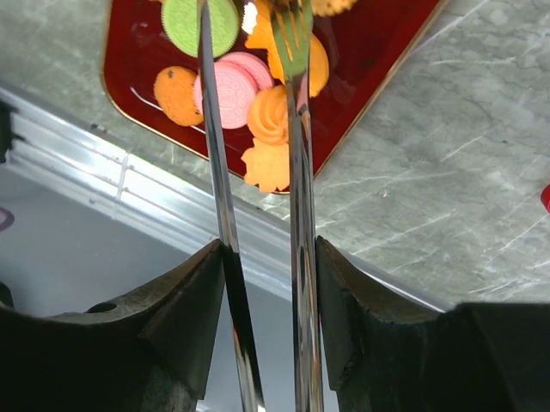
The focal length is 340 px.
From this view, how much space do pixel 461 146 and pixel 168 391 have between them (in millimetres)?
233

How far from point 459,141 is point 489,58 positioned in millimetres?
54

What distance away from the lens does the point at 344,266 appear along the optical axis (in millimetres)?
107

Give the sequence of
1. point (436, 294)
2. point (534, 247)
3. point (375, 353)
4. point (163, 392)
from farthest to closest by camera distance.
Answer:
1. point (436, 294)
2. point (534, 247)
3. point (163, 392)
4. point (375, 353)

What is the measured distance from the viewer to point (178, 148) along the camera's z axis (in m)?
0.28

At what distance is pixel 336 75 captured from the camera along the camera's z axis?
216 millimetres

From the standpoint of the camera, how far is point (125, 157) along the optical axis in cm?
29.7

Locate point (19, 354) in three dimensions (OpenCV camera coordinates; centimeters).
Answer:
(-3.0, 1.7, 3.9)

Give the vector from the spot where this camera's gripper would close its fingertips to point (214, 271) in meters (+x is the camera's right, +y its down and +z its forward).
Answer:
(-0.019, 0.006, -0.025)

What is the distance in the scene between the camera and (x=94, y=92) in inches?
10.32

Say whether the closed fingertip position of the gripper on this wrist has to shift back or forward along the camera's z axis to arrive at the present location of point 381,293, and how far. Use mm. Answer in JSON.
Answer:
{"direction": "back", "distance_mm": 63}

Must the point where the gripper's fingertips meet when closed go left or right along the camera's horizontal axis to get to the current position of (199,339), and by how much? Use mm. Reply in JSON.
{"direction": "left", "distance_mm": 20}

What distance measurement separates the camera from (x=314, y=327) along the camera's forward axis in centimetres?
13.1

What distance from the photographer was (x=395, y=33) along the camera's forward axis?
0.19 metres

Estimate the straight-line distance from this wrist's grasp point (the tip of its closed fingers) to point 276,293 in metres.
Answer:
0.24

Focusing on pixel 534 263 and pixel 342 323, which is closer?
pixel 342 323

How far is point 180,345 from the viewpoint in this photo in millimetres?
85

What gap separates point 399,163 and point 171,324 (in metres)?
0.21

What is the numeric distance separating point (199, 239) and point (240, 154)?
120 mm

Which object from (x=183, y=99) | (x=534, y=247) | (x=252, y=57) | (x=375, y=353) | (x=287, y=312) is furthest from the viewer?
(x=287, y=312)

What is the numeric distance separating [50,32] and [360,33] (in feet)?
0.71

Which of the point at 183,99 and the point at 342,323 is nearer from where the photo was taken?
the point at 342,323

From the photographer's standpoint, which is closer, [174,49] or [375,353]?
[375,353]

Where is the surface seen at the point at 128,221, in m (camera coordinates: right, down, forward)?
(-0.157, 0.017, 0.345)

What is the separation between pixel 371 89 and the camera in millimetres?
217

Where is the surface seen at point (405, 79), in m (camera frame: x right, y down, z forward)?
(0.079, -0.079, 0.214)
